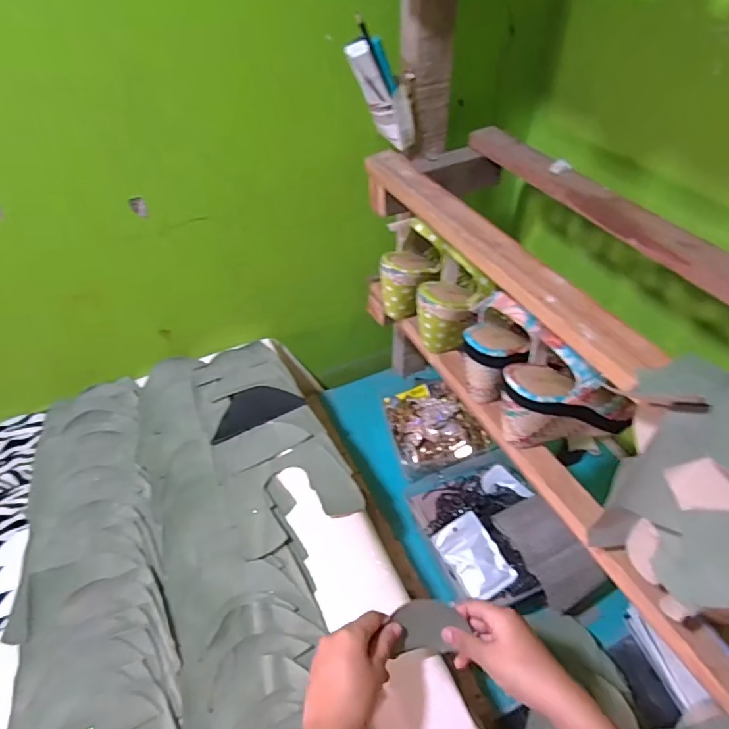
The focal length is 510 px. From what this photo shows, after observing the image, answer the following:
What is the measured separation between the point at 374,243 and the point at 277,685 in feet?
1.98

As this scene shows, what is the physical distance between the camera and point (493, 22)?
707 mm

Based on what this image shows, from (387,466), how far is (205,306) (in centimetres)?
38.6

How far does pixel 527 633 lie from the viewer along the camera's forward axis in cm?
44.2

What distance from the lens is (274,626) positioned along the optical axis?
21.23 inches

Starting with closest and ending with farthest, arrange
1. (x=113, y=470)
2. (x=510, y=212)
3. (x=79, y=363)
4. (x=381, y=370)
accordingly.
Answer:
(x=113, y=470) → (x=79, y=363) → (x=510, y=212) → (x=381, y=370)

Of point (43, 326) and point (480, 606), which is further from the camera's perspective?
point (43, 326)

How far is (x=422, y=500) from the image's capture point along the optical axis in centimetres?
73.1

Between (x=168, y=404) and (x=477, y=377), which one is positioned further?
(x=168, y=404)

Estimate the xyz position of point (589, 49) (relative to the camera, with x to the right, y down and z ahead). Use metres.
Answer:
(0.308, -0.431, 0.695)

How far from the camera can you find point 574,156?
0.77m

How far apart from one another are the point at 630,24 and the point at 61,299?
0.82m

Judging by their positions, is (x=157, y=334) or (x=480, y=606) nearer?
(x=480, y=606)

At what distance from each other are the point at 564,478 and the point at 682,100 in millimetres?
474

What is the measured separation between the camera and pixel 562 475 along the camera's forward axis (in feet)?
1.75

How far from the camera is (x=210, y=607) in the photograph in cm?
55.1

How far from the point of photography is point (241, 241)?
761 mm

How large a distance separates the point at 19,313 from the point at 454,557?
662 millimetres

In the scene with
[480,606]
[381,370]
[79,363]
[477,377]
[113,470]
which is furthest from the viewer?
[381,370]

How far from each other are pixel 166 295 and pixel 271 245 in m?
0.17

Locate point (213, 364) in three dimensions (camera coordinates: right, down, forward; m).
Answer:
(-0.240, -0.001, 0.806)

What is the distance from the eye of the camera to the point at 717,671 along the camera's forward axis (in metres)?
0.41

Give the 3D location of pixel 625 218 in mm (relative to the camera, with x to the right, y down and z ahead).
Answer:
(274, -153, 533)
